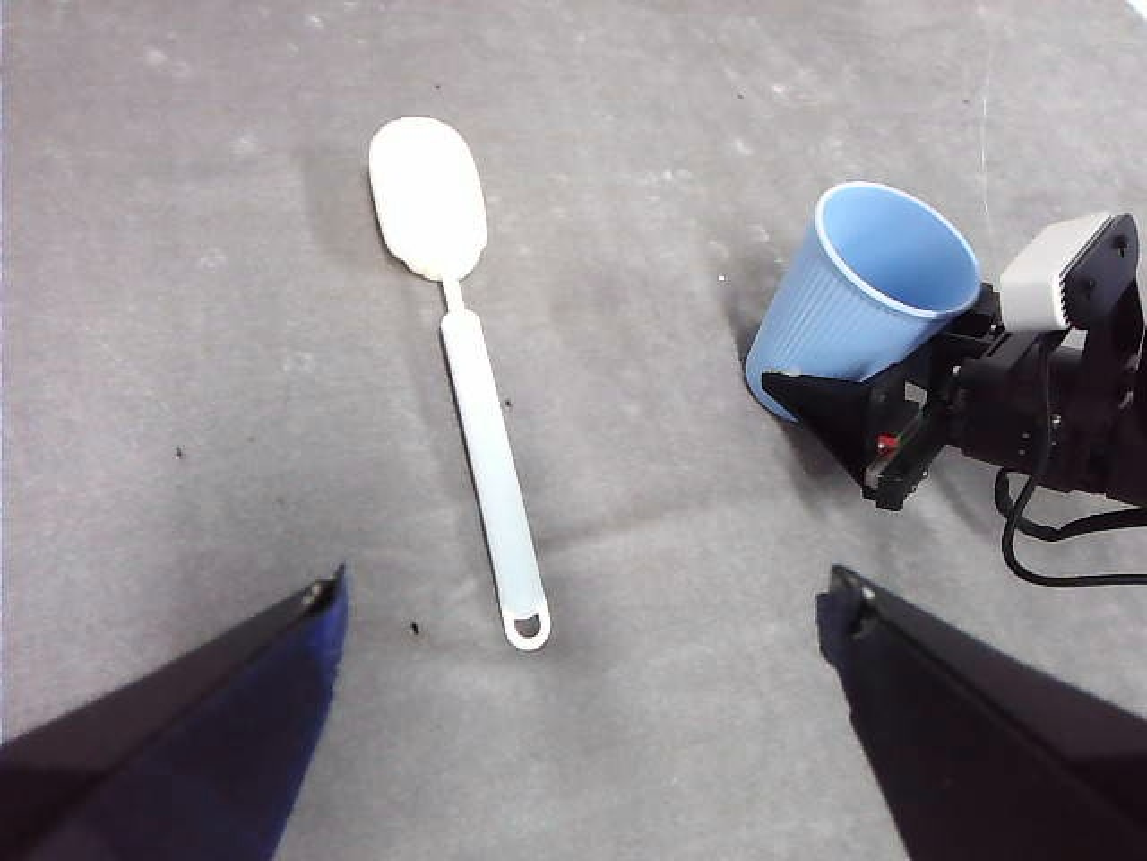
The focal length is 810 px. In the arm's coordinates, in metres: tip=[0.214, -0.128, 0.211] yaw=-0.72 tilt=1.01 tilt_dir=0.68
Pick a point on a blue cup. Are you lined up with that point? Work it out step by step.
Blue cup: at (882, 273)
Spot straight below the gripper: (439, 831)
Error right in the picture ≈ 0.181 m
Error up in the picture ≈ 0.243 m
Picture right, in the arm's axes = (cos(yaw), sin(yaw)) = (cos(-0.72), sin(-0.72)) = (0.752, -0.659)
Picture up, in the arm's axes = (-sin(yaw), cos(yaw)) = (0.659, 0.752)
Move = error right × picture right + error up × picture up = 0.181 × (0.752, -0.659) + 0.243 × (0.659, 0.752) = (0.296, 0.063) m
Goal = tip + move = (0.214, -0.128) + (0.296, 0.063) = (0.510, -0.065) m
Length of the move = √(0.296² + 0.063²) = 0.303 m
Lined up (within 0.02 m)? 0.303 ≥ 0.02, so no
